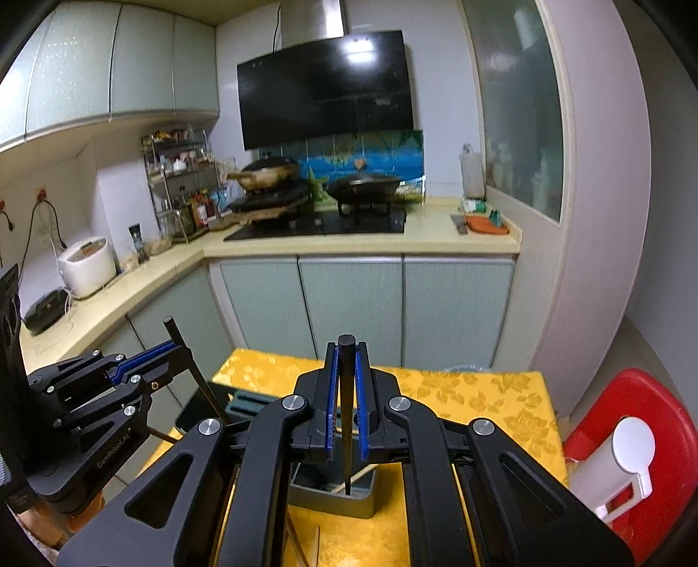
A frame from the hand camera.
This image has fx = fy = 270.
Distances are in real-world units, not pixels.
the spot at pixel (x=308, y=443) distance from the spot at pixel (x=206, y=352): 119 centimetres.
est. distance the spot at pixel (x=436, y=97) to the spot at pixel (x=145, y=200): 152 centimetres.
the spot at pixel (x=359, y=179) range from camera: 91 centimetres.
